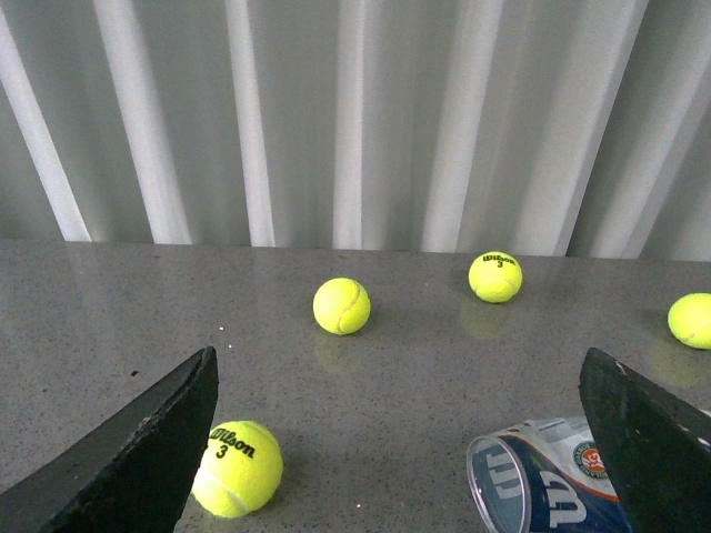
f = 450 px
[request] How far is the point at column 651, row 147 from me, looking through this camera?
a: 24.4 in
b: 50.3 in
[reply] a
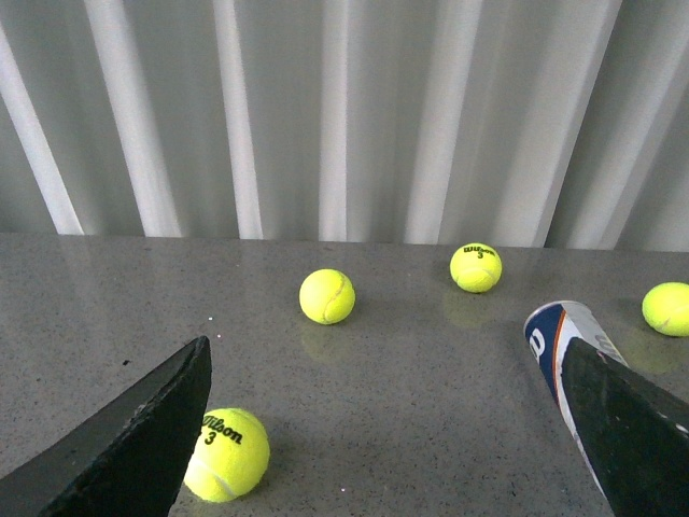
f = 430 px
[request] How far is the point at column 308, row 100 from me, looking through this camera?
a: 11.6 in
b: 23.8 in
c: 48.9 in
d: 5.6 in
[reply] b
